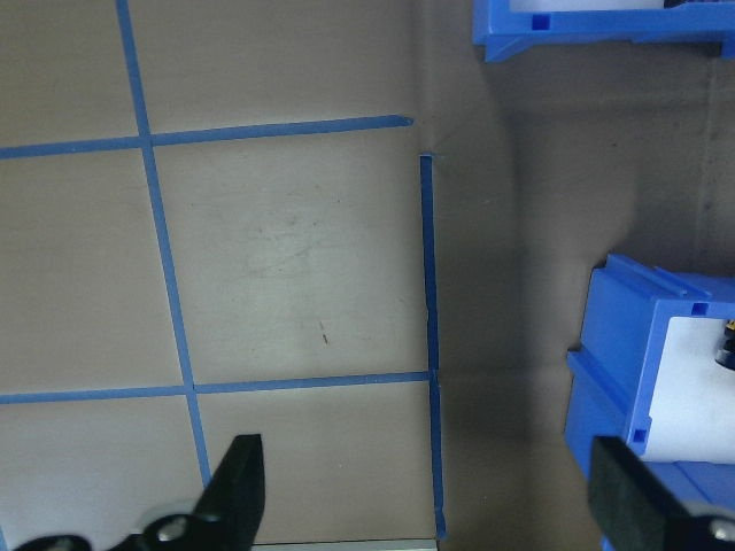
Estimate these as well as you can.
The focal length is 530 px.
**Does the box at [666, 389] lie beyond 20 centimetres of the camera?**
yes

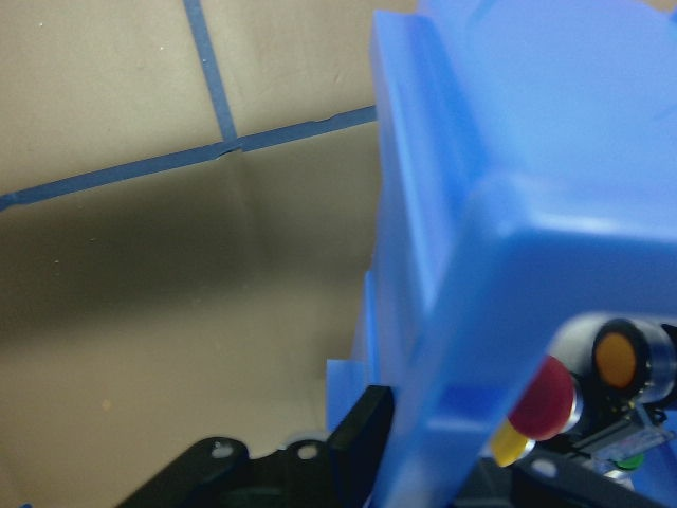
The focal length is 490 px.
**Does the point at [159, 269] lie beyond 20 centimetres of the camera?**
yes

